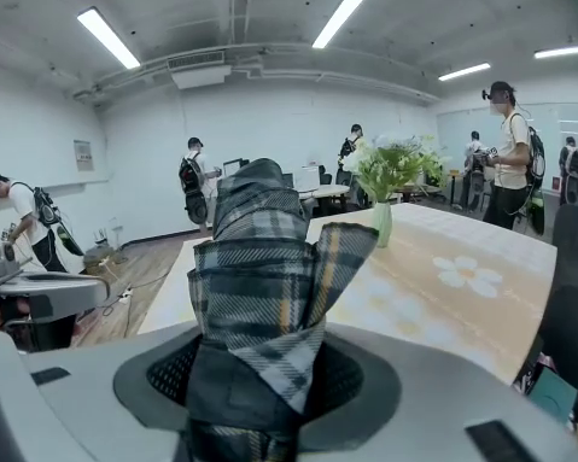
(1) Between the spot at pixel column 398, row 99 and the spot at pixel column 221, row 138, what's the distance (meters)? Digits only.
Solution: 5.13
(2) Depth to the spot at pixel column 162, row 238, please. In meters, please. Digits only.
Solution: 3.45
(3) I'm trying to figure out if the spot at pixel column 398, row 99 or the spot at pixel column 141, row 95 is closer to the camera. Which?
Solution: spot at pixel column 141, row 95
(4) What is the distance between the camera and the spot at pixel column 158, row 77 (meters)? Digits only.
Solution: 2.51
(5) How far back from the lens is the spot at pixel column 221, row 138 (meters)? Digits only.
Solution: 3.36
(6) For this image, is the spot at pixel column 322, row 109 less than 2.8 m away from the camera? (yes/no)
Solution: No.
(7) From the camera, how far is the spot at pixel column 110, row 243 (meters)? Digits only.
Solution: 2.59
